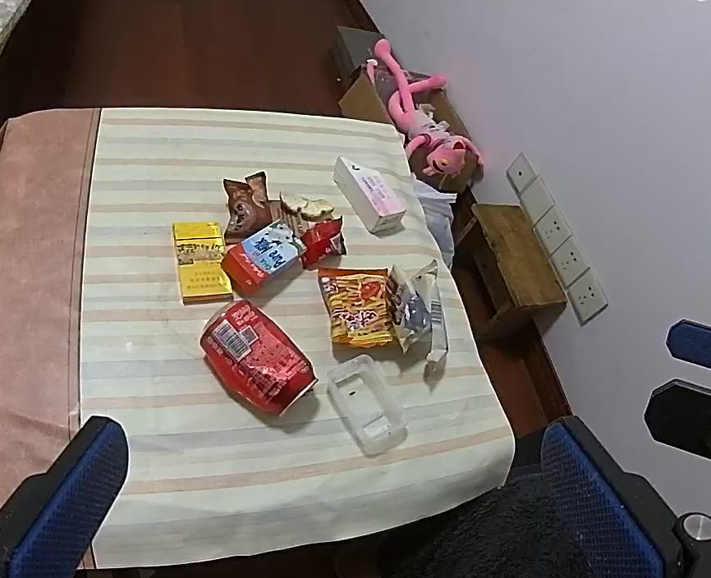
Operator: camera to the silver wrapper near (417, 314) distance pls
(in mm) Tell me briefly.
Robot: The camera is 538 mm from the silver wrapper near (417, 314).
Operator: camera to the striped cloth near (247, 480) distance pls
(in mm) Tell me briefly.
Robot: The camera is 443 mm from the striped cloth near (247, 480).
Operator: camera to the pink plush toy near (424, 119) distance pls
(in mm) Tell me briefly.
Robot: The camera is 1255 mm from the pink plush toy near (424, 119).
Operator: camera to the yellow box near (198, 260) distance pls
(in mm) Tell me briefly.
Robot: The camera is 536 mm from the yellow box near (198, 260).
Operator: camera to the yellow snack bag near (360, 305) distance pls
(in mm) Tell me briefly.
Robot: The camera is 566 mm from the yellow snack bag near (360, 305).
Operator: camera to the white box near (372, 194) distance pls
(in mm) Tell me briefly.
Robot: The camera is 651 mm from the white box near (372, 194).
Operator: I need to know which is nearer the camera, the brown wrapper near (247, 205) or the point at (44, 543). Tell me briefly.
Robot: It looks like the point at (44, 543) is nearer.
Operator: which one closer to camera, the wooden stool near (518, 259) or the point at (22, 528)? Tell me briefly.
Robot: Pretty sure it's the point at (22, 528).
